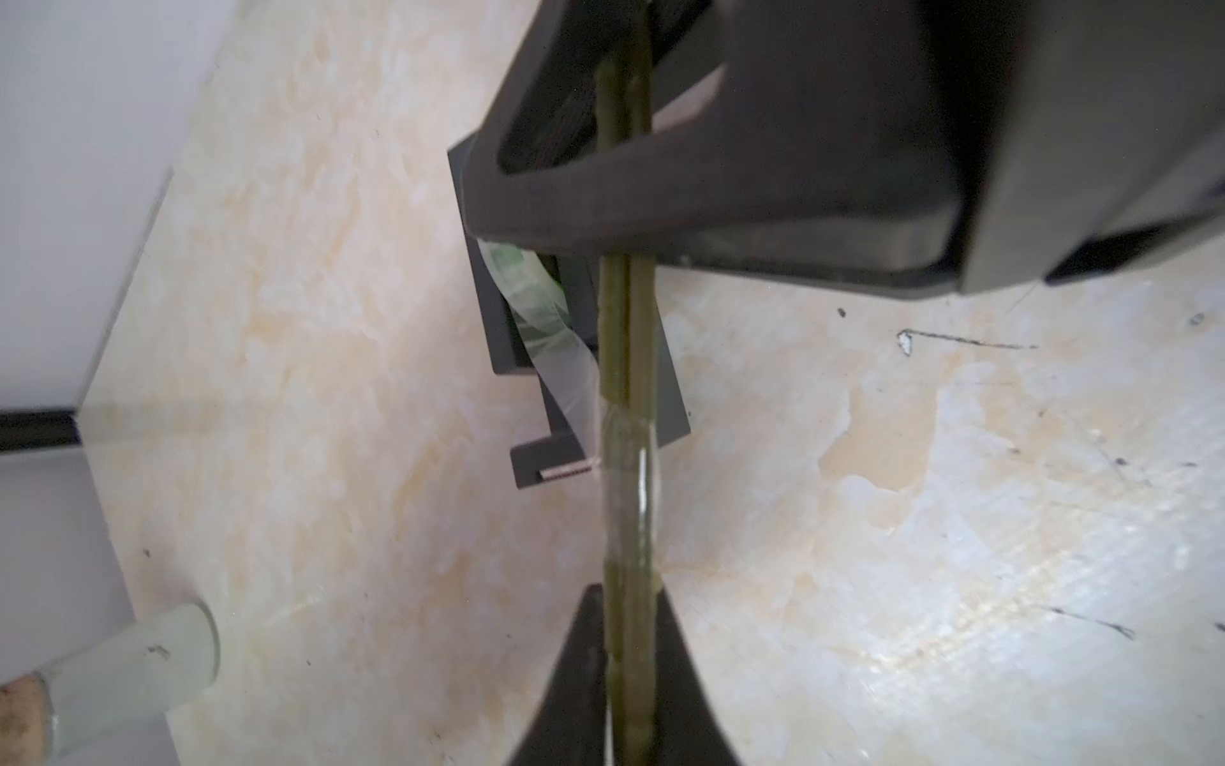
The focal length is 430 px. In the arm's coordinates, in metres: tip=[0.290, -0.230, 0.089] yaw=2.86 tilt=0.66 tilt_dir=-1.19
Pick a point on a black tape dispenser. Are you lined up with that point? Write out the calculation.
Black tape dispenser: pixel (494, 317)
Going straight down, the gripper lands at: (704, 514)
Error right in the picture: about -0.055 m
Error up in the picture: about 0.067 m
Picture right, in the arm's axes = (cos(yaw), sin(yaw)) = (cos(2.86), sin(2.86)) = (-0.961, 0.278)
Picture up, in the arm's axes = (-sin(yaw), cos(yaw)) = (-0.278, -0.961)
Move = error right * picture right + error up * picture up = -0.055 * (-0.961, 0.278) + 0.067 * (-0.278, -0.961) = (0.034, -0.080) m
Goal = tip + move = (0.290, -0.230) + (0.034, -0.080) = (0.324, -0.310) m
Length of the move = sqrt(0.034^2 + (-0.080)^2) = 0.087 m
Lined up (within 0.02 m)? 0.087 >= 0.02, so no
